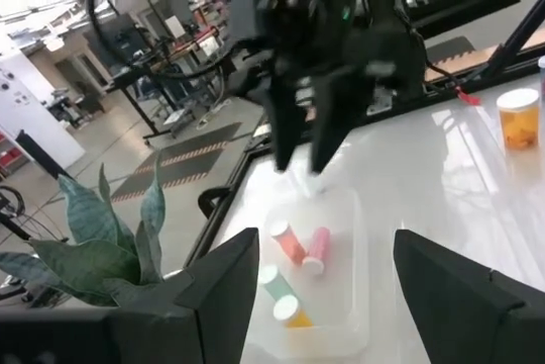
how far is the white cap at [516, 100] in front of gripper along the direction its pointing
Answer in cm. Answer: 31.9 centimetres along the approach axis.
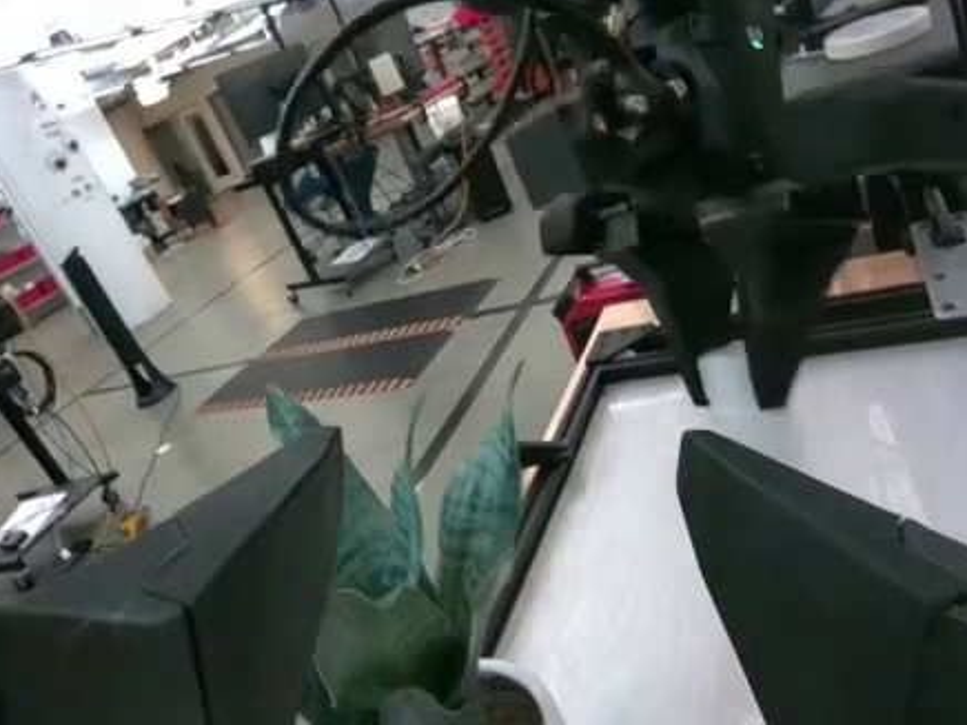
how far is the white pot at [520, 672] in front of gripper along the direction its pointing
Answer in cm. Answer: 17.4 centimetres along the approach axis.
